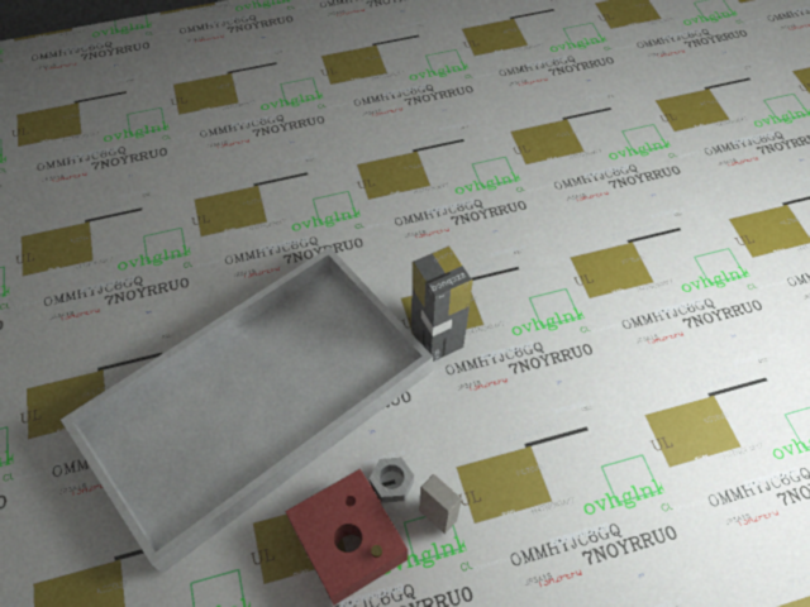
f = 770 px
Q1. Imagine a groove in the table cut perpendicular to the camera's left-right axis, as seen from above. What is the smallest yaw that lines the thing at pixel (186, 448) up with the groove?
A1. Around 51°

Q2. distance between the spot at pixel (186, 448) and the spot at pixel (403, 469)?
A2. Around 0.186 meters

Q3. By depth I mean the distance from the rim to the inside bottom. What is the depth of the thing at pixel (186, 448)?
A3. Around 0.024 meters

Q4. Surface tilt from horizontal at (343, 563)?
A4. Around 0°

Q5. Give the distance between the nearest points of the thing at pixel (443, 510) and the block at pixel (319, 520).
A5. Around 0.028 meters

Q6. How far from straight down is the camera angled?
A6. Around 31°

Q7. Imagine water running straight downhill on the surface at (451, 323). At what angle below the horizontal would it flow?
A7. Around 90°

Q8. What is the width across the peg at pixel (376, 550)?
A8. Around 0.008 meters

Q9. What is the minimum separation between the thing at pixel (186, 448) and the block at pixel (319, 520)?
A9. Around 0.031 meters

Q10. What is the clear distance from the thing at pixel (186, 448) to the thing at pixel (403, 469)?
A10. Around 0.039 meters

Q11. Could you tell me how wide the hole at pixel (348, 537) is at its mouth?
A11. Around 0.022 meters

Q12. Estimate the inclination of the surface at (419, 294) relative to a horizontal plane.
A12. Around 90°

